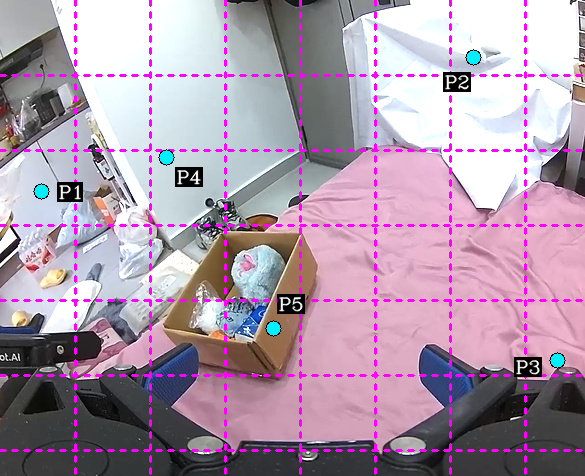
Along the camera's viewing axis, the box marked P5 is 407 millimeters out.
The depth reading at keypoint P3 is 292 millimeters.
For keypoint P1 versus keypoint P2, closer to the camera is keypoint P2.
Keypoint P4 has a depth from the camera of 1390 millimeters.
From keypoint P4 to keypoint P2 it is 1217 millimeters.
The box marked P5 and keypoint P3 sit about 351 millimeters from each other.
